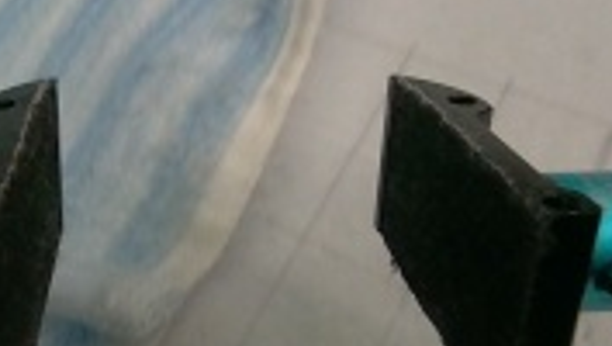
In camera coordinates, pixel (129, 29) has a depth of 16.3cm.
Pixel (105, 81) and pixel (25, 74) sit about 1.8cm from each other.
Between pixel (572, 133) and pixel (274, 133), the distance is 5.4cm.
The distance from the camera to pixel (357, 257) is 13.7cm.
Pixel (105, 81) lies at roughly 15.5cm from the camera.
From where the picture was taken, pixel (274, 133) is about 15.0cm away.
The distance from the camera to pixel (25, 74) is 15.5cm.
